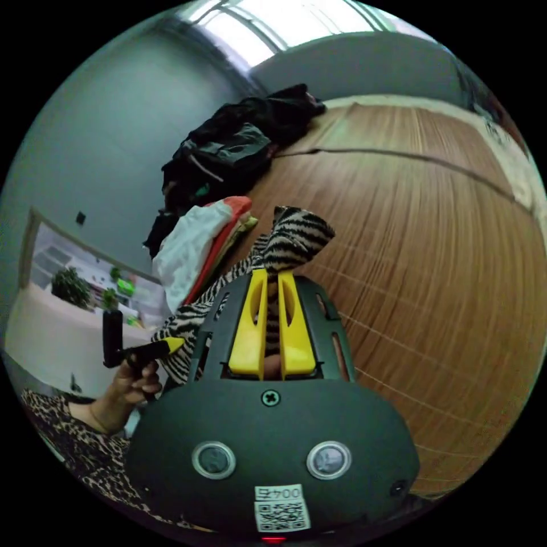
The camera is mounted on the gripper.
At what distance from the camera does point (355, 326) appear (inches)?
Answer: Point (355, 326) is at a depth of 11 inches.
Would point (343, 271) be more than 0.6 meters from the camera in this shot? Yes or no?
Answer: no
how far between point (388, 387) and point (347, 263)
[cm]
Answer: The estimated distance from point (347, 263) to point (388, 387) is 26 centimeters.
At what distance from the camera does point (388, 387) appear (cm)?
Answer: Seen from the camera, point (388, 387) lies at a depth of 19 centimeters.
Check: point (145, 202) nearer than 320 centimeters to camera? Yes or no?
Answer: yes
